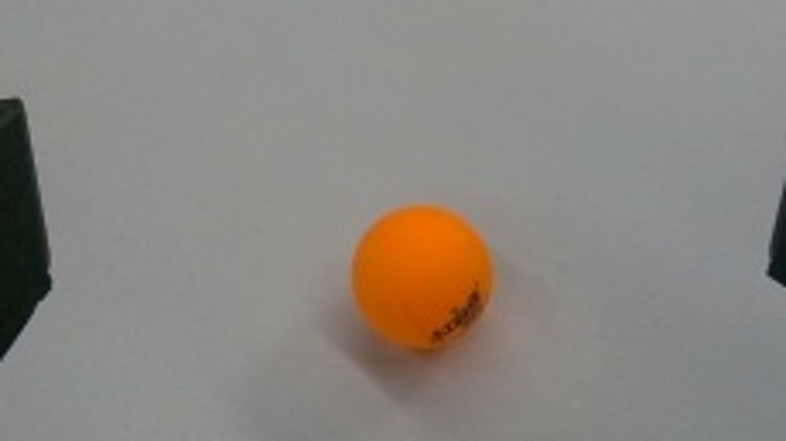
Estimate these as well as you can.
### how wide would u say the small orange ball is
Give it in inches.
1.5 inches

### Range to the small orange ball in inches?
7.7 inches

